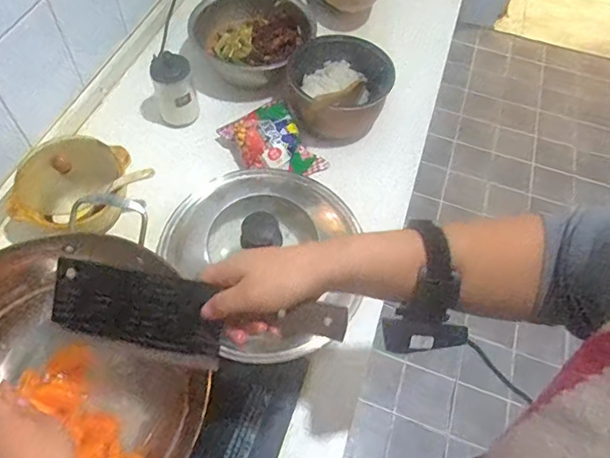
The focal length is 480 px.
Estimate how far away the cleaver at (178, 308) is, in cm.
45.4
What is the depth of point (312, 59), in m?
0.783
